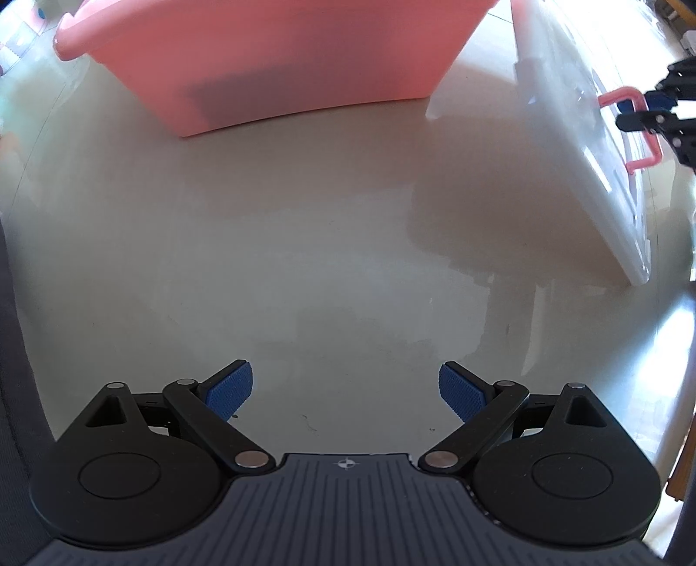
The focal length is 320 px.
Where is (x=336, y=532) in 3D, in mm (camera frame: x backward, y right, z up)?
(-41, -1, -40)

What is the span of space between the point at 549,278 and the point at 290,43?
25.6 cm

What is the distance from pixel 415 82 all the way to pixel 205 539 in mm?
258

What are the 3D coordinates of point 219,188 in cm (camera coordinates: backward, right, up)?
(-22.2, -9.5, 7.3)

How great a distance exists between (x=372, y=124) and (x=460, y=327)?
0.171m

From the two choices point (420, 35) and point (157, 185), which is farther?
point (157, 185)

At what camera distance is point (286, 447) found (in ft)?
0.690

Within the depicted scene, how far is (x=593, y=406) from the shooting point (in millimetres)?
70

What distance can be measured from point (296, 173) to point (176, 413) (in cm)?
19.2

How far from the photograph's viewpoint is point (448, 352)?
0.224 metres

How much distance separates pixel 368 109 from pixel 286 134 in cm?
6.9

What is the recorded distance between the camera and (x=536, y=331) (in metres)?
0.229

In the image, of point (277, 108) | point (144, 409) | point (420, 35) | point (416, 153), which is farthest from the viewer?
point (416, 153)

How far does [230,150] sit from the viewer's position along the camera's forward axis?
225 mm

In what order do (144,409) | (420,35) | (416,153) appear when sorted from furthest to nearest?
(416,153)
(420,35)
(144,409)

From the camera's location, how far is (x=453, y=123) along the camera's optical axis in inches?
9.48

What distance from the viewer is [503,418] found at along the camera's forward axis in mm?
73

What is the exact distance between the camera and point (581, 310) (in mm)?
235

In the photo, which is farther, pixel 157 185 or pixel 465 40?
pixel 157 185

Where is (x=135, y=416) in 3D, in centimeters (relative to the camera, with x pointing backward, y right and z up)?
(-6.7, -5.6, -3.4)

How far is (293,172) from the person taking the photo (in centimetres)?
22.7

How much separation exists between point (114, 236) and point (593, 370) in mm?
441

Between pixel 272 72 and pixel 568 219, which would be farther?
pixel 568 219
